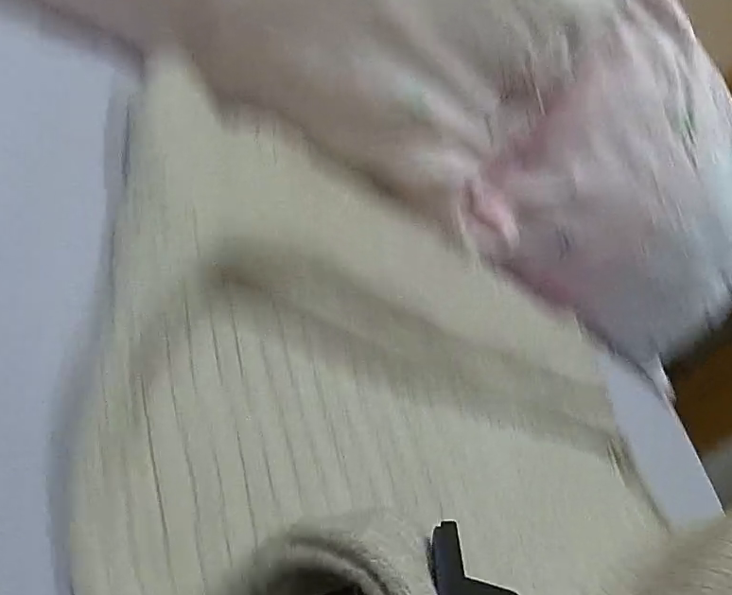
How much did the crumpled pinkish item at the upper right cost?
Can't tell from the photo
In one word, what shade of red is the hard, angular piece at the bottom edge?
Black
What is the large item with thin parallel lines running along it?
Ribbed fabric
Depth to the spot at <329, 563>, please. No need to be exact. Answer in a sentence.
Its depth is about 10 centimeters.
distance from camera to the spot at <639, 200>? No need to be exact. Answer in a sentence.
It's 58 centimeters away.
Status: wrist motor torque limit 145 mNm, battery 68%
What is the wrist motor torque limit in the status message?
The wrist motor torque limit is 145 mNm.
